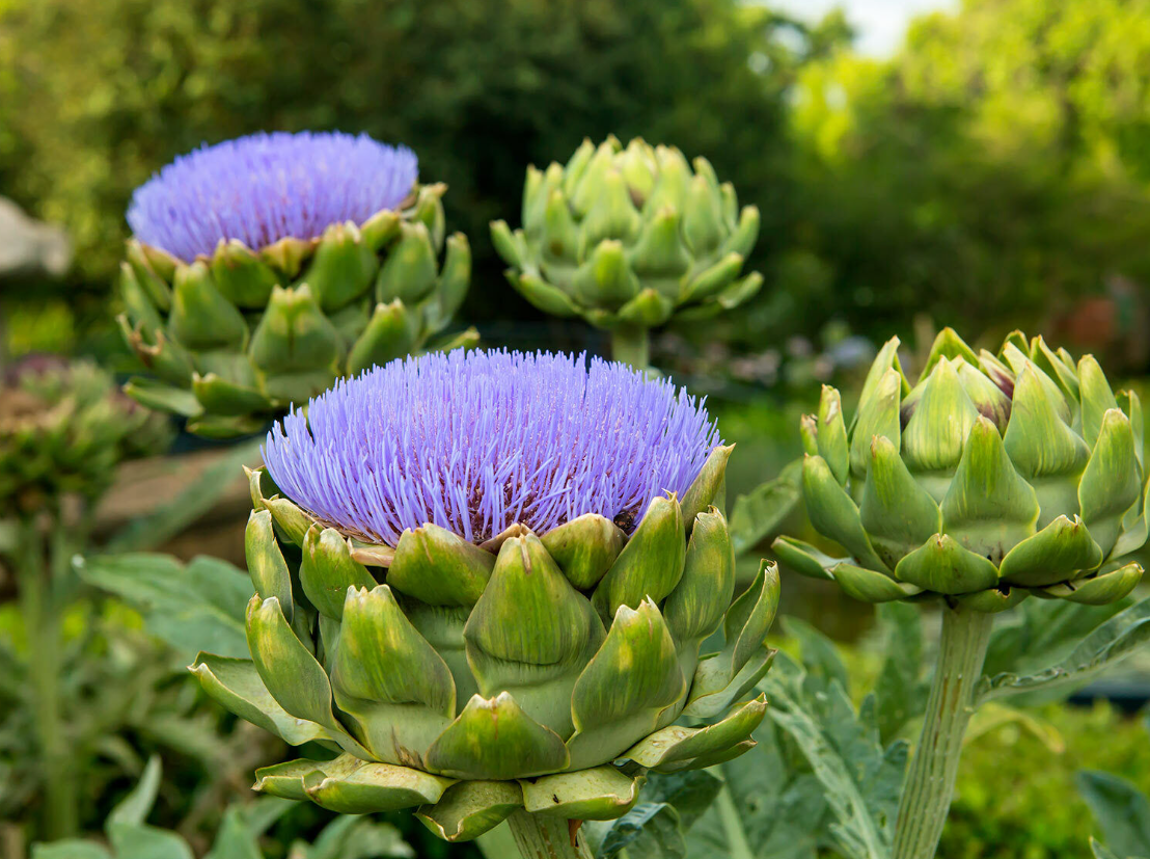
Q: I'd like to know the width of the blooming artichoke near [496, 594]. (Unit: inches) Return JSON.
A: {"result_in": 5.2}
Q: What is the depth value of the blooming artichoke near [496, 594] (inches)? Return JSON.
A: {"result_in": 13.7}
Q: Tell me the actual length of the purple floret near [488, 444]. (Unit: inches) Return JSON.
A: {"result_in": 4.2}
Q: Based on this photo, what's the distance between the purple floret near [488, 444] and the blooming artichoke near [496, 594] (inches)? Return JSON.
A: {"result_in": 1.5}
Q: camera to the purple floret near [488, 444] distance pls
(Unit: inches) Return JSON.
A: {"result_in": 14.5}
